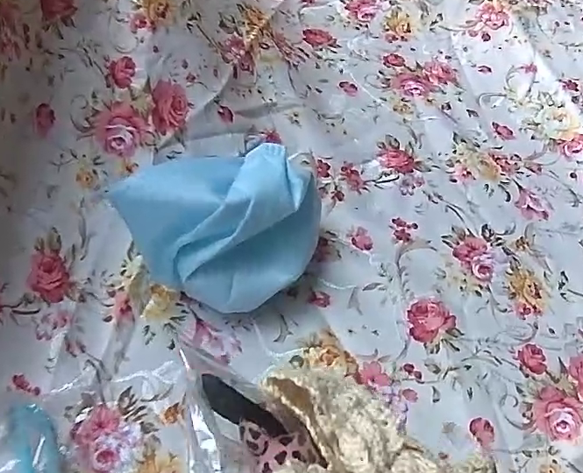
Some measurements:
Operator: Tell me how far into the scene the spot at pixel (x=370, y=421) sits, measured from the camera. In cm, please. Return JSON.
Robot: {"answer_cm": 14.5}
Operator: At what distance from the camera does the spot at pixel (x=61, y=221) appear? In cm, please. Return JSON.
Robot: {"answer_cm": 29.5}
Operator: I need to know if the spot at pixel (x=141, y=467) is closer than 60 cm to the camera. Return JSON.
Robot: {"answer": true}
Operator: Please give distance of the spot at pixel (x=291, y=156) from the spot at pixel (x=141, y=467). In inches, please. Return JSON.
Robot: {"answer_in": 7.2}
